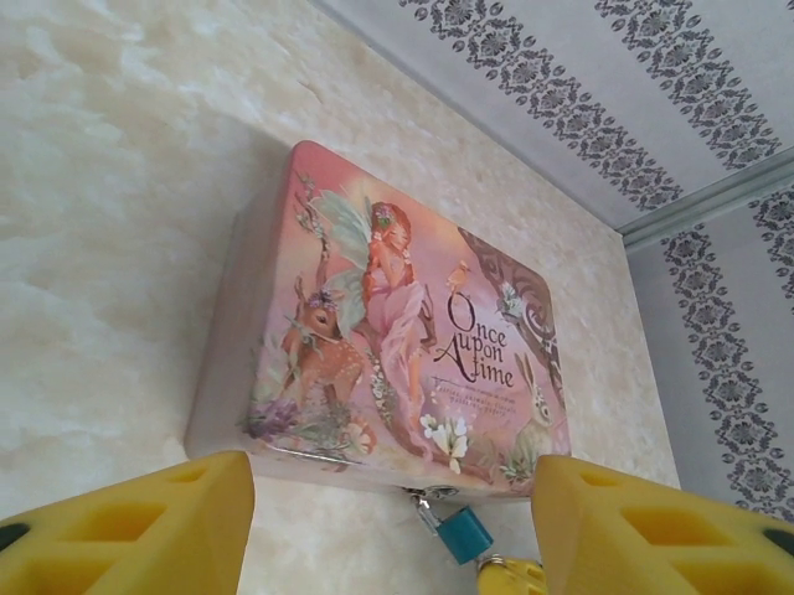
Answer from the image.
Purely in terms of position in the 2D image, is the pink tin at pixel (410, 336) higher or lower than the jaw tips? higher
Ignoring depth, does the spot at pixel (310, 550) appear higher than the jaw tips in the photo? no
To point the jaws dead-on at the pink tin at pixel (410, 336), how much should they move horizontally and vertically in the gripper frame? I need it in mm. right: 10 millimetres and down: 70 millimetres
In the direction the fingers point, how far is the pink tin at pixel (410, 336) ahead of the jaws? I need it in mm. 176 millimetres
